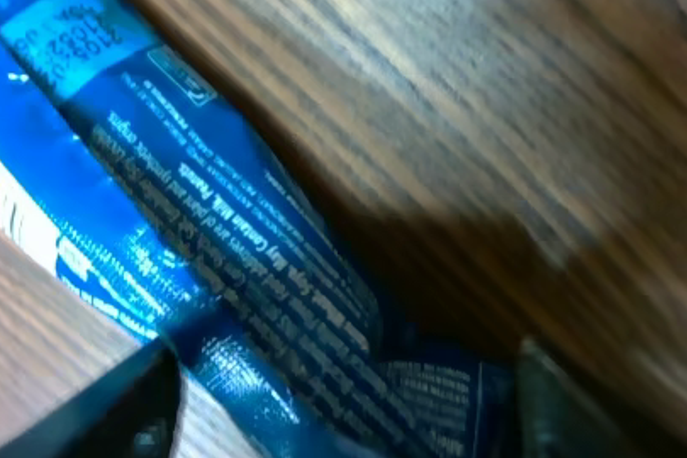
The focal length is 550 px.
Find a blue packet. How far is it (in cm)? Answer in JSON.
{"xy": [51, 106], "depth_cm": 9.8}
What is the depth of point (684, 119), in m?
0.09
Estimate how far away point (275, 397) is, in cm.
8.8
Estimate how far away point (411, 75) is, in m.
0.10
